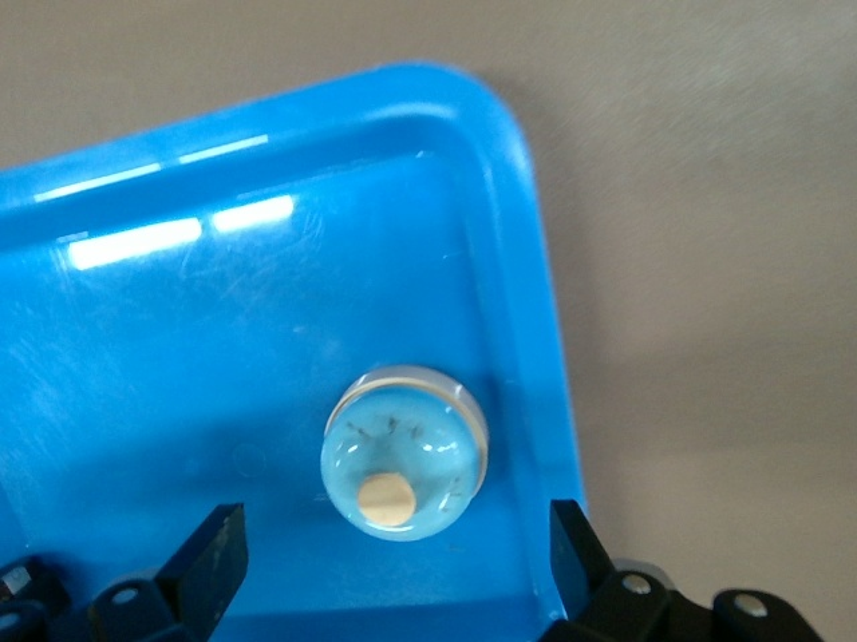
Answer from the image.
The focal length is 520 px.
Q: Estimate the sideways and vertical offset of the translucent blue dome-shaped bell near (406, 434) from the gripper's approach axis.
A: right 0.003 meters, then up 0.022 meters
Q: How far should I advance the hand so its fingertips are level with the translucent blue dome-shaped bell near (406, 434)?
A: 0.009 meters
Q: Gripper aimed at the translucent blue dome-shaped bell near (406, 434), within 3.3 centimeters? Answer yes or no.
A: yes
